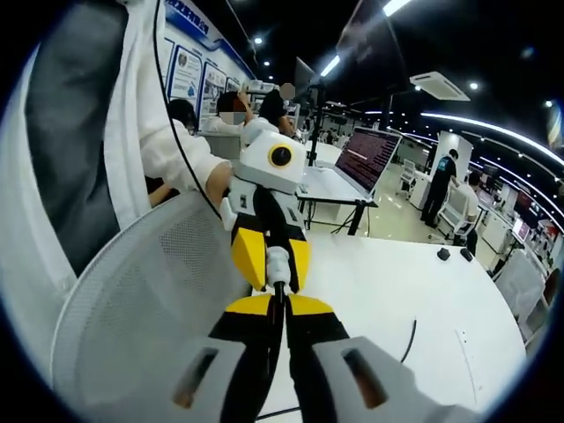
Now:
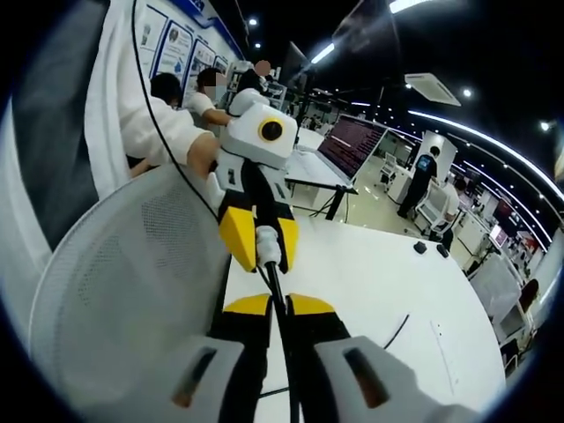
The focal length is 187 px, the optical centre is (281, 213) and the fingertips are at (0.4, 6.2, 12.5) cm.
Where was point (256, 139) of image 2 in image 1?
[266, 166]
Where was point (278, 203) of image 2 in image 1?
[290, 225]
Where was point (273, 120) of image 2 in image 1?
[282, 145]
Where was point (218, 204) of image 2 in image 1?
[231, 226]
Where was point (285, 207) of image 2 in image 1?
[297, 229]
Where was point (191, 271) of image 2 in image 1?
[214, 290]
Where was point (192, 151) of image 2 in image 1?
[210, 180]
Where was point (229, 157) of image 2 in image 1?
[242, 183]
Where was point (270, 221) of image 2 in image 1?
[282, 242]
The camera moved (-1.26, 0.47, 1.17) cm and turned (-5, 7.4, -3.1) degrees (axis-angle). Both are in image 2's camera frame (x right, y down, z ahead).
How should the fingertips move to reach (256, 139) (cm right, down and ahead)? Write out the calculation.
In image 1: (266, 166)
Lens distortion: too large to triangulate
Depth ≈ 16.9 cm
Right of the camera ≈ -2.5 cm
Down from the camera ≈ -7.2 cm
From the fingertips = (right, down, depth) − fingertips = (-2.5, -7.2, 16.9) − (0.4, 6.2, 12.5) = (-2.9, -13.4, 4.4) cm
Between the fingers? no
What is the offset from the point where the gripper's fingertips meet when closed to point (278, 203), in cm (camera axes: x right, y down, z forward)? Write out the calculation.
In image 1: (290, 225)
Lens distortion: too large to triangulate
Depth ≈ 16.3 cm
Right of the camera = (x − centre x) × depth / focal length = (278 − 281) × 16.3 / 187 = -0.3 cm
Down from the camera = (y − centre y) × depth / focal length = (203 − 213) × 16.3 / 187 = -0.9 cm
From the fingertips = (right, down, depth) − fingertips = (-0.3, -0.9, 16.3) − (0.4, 6.2, 12.5) = (-0.7, -7.1, 3.8) cm
Between the fingers? no
